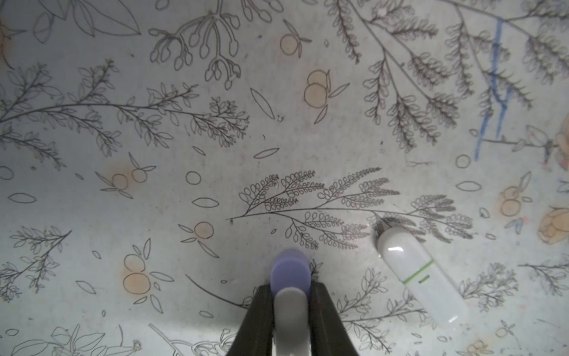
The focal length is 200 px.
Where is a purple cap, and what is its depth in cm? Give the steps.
Location: (289, 273)
Edges: (270, 273), (310, 271)
Span in pixels = sqrt((310 - 270)**2 + (273 - 271)**2) = 40 px
Actual span ~ 1.7 cm
Depth = focal length * actual span / span in pixels = 200 * 1.7 / 40 = 8.5 cm
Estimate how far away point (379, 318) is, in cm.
9.7
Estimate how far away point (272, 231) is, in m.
0.09
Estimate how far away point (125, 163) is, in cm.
8.1
